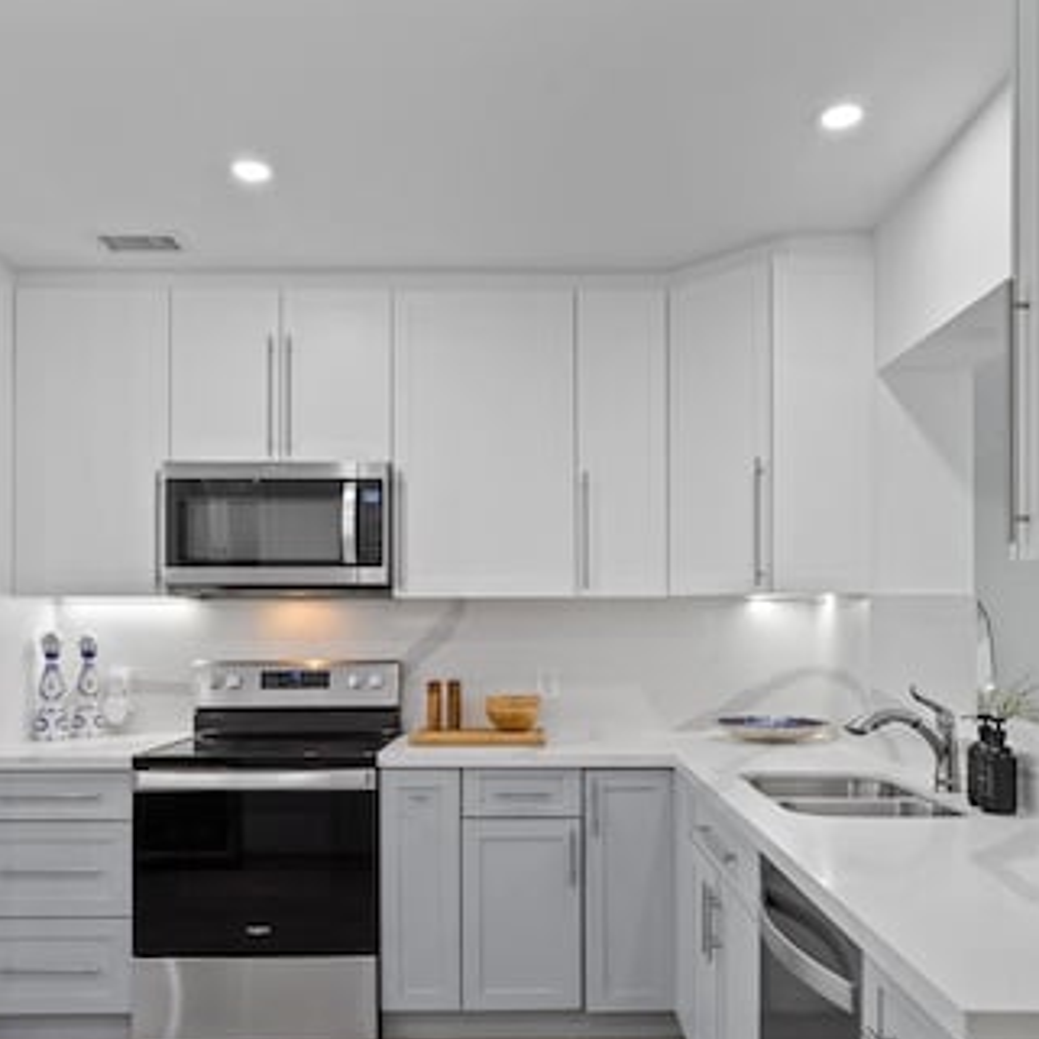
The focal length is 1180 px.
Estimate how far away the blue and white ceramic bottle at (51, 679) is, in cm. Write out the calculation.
Edges: (55, 632), (45, 740)
Real span ≈ 36.4 cm
Apparent span = √((55 - 45)² + (740 - 632)²) = 108 px
Distance = focal length × real span / apparent span = 1180 × 36.4 / 108 = 397.7 cm
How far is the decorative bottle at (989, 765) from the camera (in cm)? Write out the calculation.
Edges: (993, 714), (993, 815)
Real span ≈ 20.7 cm
Apparent span = 815 - 714 = 101 px
Distance = focal length × real span / apparent span = 1180 × 20.7 / 101 = 241.8 cm
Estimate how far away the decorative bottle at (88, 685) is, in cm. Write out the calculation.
Edges: (90, 635), (85, 737)
Real span ≈ 35.6 cm
Apparent span = √((90 - 85)² + (737 - 635)²) = 102 px
Distance = focal length × real span / apparent span = 1180 × 35.6 / 102 = 411.8 cm
